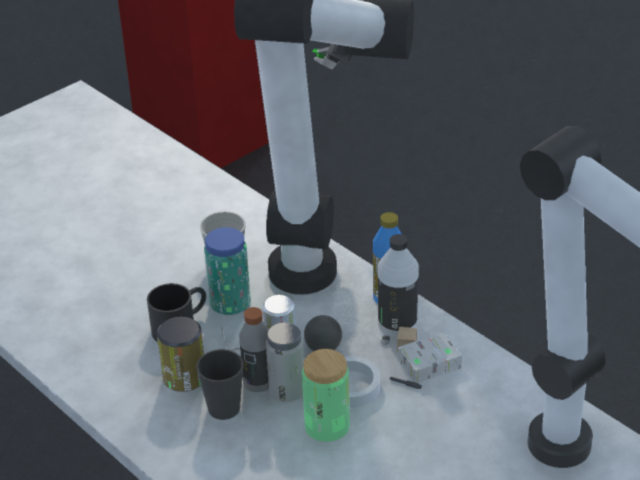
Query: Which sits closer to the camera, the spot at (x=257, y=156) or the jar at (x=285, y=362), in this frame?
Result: The jar at (x=285, y=362) is nearer.
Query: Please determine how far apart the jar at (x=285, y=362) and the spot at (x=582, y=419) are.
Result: They're about 0.48 m apart.
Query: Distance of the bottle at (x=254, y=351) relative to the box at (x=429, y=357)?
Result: The distance is about 0.30 m.
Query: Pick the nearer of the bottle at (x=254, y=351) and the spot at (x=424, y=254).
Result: The bottle at (x=254, y=351) is nearer.
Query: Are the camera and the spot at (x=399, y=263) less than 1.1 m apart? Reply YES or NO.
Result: NO
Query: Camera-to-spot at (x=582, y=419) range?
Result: About 2.17 m from the camera.
